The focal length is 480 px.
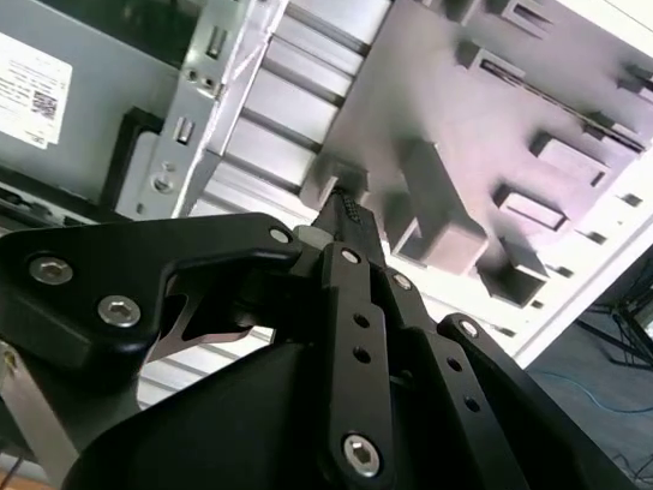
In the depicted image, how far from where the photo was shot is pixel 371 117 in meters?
0.35

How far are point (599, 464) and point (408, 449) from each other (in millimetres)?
41

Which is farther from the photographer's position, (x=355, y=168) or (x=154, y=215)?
(x=355, y=168)

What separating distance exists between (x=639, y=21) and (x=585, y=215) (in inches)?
5.59

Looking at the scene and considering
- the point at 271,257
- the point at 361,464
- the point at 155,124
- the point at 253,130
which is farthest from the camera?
the point at 253,130

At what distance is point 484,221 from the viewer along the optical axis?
1.293ft

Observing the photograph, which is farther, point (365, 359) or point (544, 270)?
point (544, 270)

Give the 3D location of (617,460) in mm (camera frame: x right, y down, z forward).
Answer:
(1124, 832, 1839)

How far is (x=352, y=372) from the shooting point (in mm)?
80

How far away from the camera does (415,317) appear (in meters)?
0.12

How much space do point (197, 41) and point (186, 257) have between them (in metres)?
0.12

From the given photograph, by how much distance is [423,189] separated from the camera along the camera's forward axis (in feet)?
1.04

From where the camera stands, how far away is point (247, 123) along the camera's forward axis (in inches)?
14.28

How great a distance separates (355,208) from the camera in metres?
0.17

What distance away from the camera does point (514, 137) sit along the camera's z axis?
0.36 m

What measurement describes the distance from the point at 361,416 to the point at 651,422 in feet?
6.93

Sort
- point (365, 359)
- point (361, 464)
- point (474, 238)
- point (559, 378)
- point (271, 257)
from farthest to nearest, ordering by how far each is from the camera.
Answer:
point (559, 378)
point (474, 238)
point (271, 257)
point (365, 359)
point (361, 464)

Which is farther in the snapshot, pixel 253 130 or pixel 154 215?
pixel 253 130

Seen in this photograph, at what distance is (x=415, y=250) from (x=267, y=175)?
134mm

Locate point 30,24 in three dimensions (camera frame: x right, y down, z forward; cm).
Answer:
(-11.9, -8.8, 18.6)

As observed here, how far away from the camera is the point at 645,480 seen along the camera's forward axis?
1899mm

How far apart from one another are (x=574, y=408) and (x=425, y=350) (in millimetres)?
1887

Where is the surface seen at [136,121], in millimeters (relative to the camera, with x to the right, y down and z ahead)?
(-79, -51, 196)
